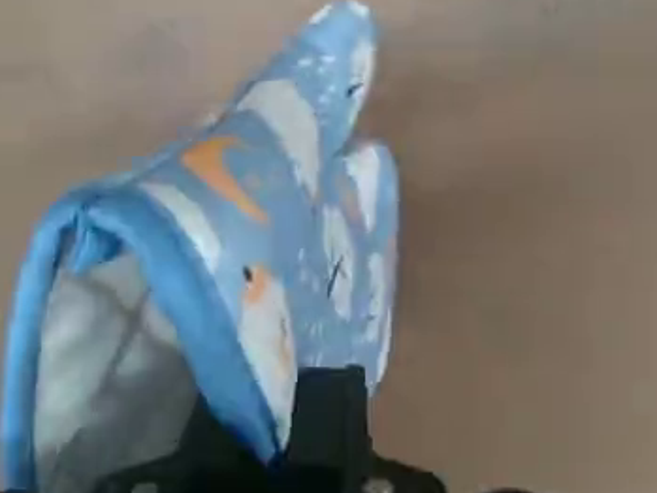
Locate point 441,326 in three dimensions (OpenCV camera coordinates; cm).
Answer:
(7.0, 4.9, 45.5)

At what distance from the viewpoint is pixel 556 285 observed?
1.472 feet

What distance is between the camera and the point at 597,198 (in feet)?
1.418

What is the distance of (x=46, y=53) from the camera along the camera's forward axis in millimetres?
399

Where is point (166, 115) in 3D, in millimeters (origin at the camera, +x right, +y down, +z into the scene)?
(-92, -75, 411)

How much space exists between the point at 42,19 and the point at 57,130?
0.205 feet

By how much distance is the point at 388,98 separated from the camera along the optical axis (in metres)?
0.410

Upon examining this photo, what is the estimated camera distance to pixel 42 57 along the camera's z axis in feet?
1.311

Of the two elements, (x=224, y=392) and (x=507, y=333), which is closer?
(x=224, y=392)

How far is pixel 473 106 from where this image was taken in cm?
41.4

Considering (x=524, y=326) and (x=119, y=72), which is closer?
(x=119, y=72)

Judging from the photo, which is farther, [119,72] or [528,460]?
[528,460]

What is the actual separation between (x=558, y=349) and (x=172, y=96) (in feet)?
0.922

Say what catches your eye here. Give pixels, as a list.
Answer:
- mitt (260,211)

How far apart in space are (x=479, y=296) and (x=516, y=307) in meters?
0.025

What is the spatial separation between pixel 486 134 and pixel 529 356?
0.475 ft

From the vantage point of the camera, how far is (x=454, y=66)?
406 millimetres

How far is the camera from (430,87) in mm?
410
